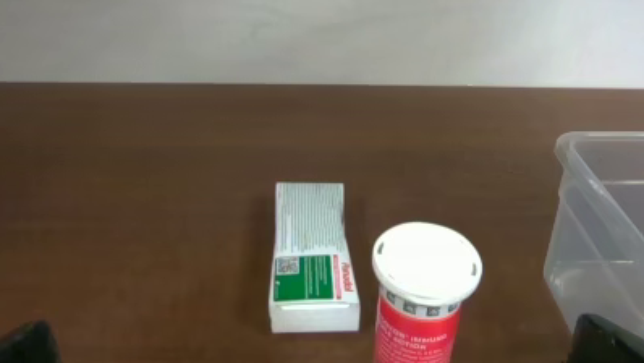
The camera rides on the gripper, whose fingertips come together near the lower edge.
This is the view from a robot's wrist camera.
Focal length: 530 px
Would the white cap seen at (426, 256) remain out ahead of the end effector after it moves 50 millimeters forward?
yes
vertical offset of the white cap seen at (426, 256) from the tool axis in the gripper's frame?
down 27 millimeters
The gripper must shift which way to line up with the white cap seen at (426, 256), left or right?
right
